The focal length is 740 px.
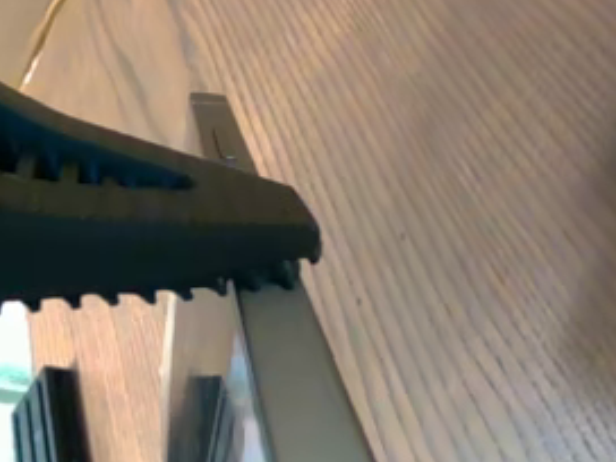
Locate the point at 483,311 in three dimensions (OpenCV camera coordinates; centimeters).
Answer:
(5.4, 2.6, 24.6)

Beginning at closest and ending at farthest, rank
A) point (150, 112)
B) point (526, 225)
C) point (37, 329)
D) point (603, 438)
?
point (603, 438), point (526, 225), point (150, 112), point (37, 329)

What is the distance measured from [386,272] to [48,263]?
0.23 m

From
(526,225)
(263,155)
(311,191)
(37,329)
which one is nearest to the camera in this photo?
(526,225)

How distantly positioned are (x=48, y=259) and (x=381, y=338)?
0.731 ft

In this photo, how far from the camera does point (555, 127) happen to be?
0.804ft

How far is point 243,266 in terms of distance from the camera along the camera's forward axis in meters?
0.08

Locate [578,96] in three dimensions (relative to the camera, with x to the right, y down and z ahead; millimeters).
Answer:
(79, -40, 242)

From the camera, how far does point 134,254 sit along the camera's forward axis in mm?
68

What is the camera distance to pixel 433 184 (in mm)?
276

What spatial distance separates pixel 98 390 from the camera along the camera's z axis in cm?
43.2

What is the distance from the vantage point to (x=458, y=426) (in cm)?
24.2

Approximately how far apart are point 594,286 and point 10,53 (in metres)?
0.61

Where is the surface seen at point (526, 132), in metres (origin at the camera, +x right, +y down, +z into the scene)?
(0.067, -0.030, 0.252)

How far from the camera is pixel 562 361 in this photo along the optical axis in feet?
0.73

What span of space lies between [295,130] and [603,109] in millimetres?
143

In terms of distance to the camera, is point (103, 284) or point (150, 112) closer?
point (103, 284)

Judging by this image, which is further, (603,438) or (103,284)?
(603,438)

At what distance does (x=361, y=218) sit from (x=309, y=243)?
0.21 m

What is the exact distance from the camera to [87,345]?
1.500 feet

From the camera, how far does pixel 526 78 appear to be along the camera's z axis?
25.8 cm

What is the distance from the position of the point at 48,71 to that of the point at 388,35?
0.43 m

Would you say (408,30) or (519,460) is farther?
(408,30)
